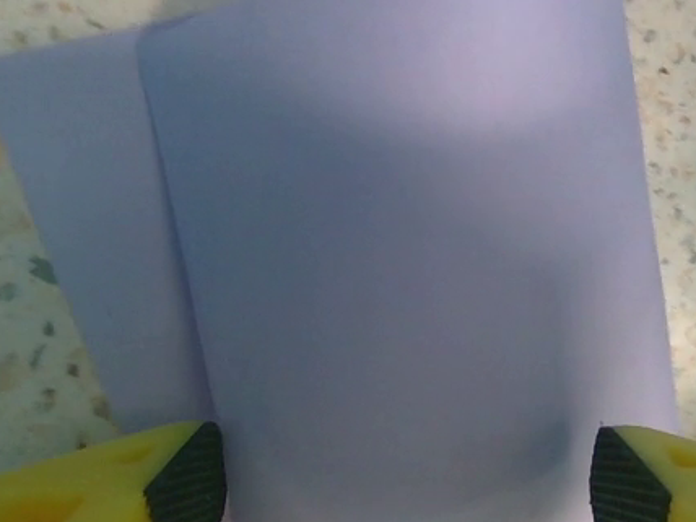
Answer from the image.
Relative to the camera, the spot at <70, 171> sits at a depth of 0.09 meters.
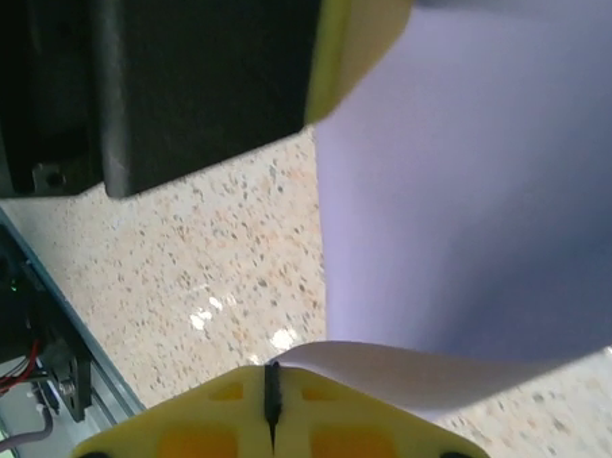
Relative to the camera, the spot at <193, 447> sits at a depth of 0.07 meters.
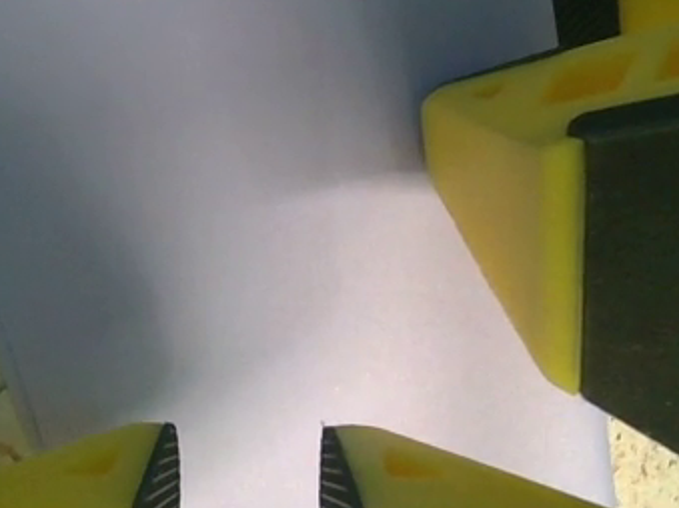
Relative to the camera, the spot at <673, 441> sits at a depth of 0.09 meters.
